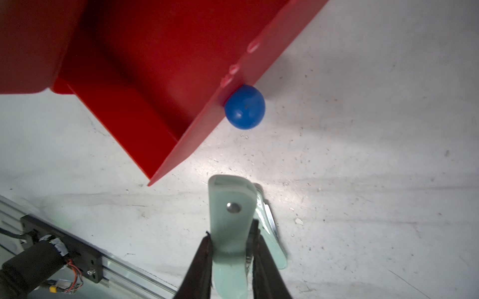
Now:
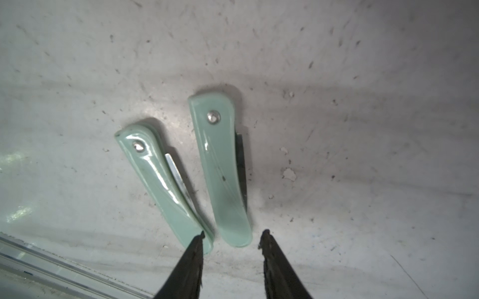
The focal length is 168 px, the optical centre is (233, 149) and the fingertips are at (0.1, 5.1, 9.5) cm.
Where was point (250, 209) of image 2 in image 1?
[283, 244]
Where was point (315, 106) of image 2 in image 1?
[300, 187]
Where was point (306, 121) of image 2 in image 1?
[298, 194]
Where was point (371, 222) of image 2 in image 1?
[361, 246]
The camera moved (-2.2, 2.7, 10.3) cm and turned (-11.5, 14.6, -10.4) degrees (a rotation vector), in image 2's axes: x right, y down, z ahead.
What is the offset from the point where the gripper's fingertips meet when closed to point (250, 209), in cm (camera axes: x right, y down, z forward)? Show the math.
In image 1: (283, 244)
Lens distortion: small
Corrected for the turn = (283, 244) rotated by (11.5, -14.6, 10.4) degrees = (224, 204)
Shift in x = 224 − 250 = -26 px
Pixels from centre = 224 − 233 = -9 px
Depth = (focal length × move right − pixels from centre × move ahead) / shift = (168 × (-2.2) − (-9) × 10.3) / (-26) = (-369.6 − (-92.7)) / (-26) = -276.9 / (-26) = 10.6 cm
Right of the camera ≈ 1.1 cm
Down from the camera ≈ 3.6 cm
Offset = (right, down, depth) − fingertips = (1.1, 3.6, 10.6) − (0.1, 5.1, 9.5) = (1.0, -1.5, 1.1) cm
Between the fingers? no
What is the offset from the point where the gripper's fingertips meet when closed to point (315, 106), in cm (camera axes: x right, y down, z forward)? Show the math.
In image 1: (300, 187)
Lens distortion: small
Corrected for the turn = (300, 187) rotated by (11.5, -14.6, 10.4) degrees = (249, 158)
Shift in x = 249 − 315 = -66 px
Pixels from centre = 249 − 233 = 16 px
Depth = (focal length × move right − pixels from centre × move ahead) / shift = (168 × (-2.2) − 16 × 10.3) / (-66) = (-369.6 − 164.8) / (-66) = -534.4 / (-66) = 8.1 cm
Right of the camera ≈ 4.0 cm
Down from the camera ≈ -1.9 cm
Offset = (right, down, depth) − fingertips = (4.0, -1.9, 8.1) − (0.1, 5.1, 9.5) = (3.9, -7.0, -1.4) cm
Between the fingers? no
